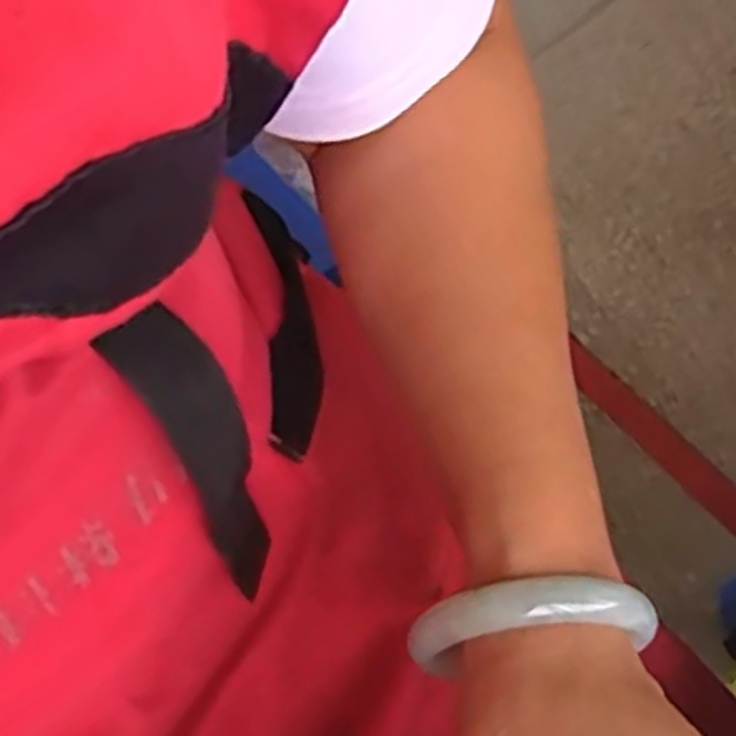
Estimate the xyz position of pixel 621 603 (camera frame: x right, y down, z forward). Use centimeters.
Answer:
(6.8, 6.3, 24.0)

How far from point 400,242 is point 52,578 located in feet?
0.490

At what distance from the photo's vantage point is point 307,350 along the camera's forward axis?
375 mm

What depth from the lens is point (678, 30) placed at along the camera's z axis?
1500mm

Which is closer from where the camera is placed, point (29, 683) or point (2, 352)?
point (2, 352)

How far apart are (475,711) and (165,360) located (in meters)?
0.122

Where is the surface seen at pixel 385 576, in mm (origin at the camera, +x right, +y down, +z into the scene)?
(7, 78, 344)

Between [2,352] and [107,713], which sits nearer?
[2,352]

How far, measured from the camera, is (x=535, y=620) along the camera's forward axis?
0.235m

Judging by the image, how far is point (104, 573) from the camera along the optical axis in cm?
25.7

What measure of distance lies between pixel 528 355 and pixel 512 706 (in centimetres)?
10.9

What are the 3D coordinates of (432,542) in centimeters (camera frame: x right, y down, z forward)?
(2.5, 6.8, 35.6)

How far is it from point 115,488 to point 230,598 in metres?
0.060

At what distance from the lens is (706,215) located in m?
1.327

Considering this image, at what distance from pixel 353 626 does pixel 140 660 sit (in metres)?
0.084

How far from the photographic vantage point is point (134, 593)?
26.5 cm

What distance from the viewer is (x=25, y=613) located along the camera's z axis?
242mm

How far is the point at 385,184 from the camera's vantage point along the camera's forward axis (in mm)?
325

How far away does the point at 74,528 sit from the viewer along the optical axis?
0.821 feet

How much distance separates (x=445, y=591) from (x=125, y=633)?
4.98 inches
